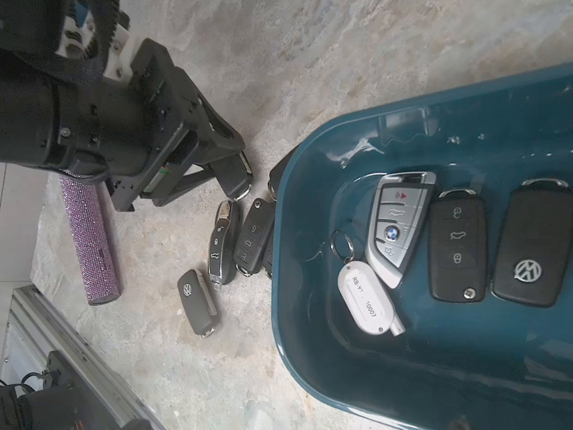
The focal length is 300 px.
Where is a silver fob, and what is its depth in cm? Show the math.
Location: (403, 195)
Endpoints: (370, 217), (419, 232)
Span in the image = √((419 - 370)² + (232 - 217)²) = 51 px
True span ≈ 3.6 cm
Depth = focal length × true span / span in the image = 300 × 3.6 / 51 = 21.2 cm
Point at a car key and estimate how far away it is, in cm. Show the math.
Location: (534, 246)
Endpoints: (521, 303), (549, 178)
Span in the image = √((549 - 521)² + (303 - 178)²) = 128 px
True span ≈ 7.2 cm
Depth = focal length × true span / span in the image = 300 × 7.2 / 128 = 16.9 cm
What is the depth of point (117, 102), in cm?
20.5
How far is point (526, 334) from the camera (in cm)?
18.7
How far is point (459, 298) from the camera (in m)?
0.19
